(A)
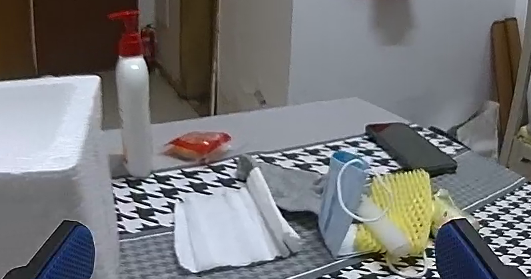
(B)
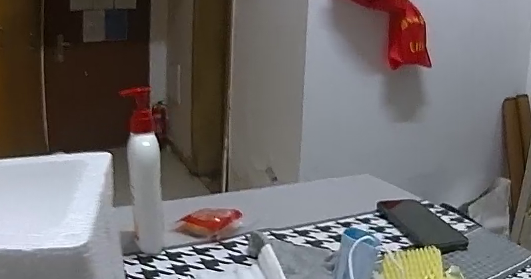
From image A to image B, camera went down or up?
Up
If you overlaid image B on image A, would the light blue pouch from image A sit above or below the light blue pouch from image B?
Above
